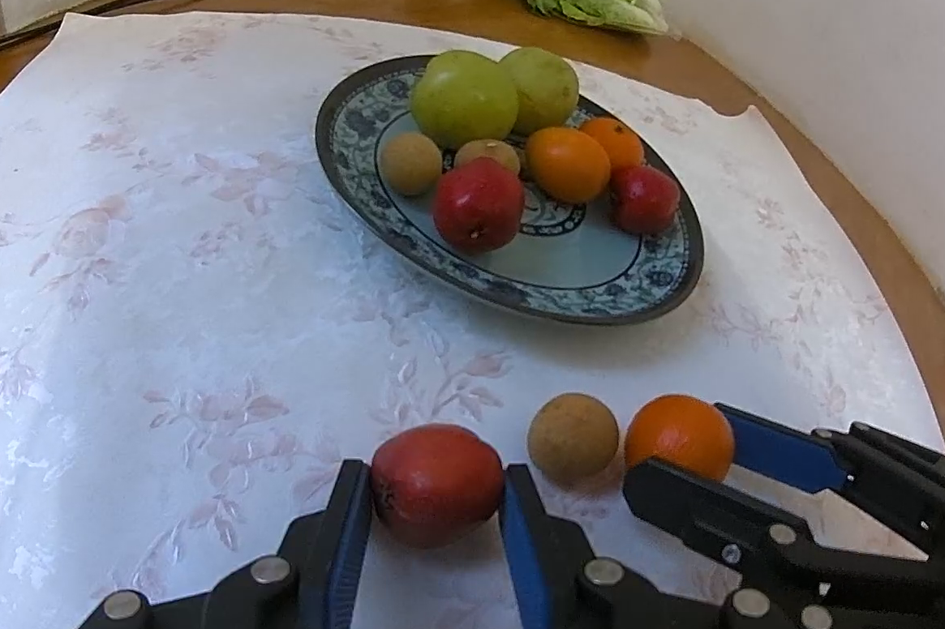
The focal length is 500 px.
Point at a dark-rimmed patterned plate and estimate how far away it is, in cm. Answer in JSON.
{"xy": [570, 265], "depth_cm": 18.5}
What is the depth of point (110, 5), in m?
0.249
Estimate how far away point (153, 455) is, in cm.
11.6
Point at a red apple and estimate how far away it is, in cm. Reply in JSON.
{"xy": [435, 477], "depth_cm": 10.3}
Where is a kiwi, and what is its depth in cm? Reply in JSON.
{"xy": [574, 430], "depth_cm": 12.9}
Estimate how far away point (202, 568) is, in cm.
10.5
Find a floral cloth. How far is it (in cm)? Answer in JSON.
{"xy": [124, 338], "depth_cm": 13.0}
